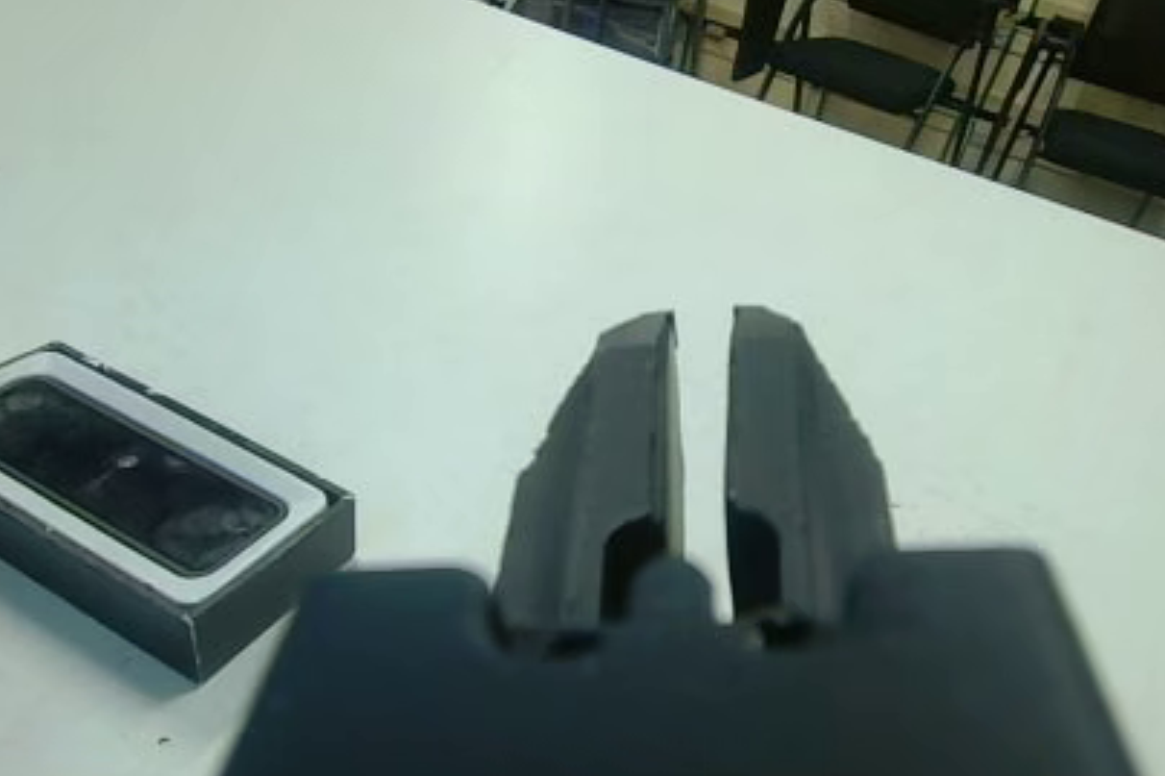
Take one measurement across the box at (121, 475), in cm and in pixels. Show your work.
Real span ~ 5.4 cm
Endpoints: (50, 590), (169, 400)
Span in pixels = sqrt((169 - 50)**2 + (590 - 400)**2) = 224 px
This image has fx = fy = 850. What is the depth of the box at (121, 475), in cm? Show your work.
Depth = focal length * real span / span in pixels = 850 * 5.4 / 224 = 20.5 cm
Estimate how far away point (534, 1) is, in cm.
349.4
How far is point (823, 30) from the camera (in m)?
2.92
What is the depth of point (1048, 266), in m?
0.52
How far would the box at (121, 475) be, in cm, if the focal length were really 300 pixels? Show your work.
Depth = focal length * real span / span in pixels = 300 * 5.4 / 224 = 7.2 cm
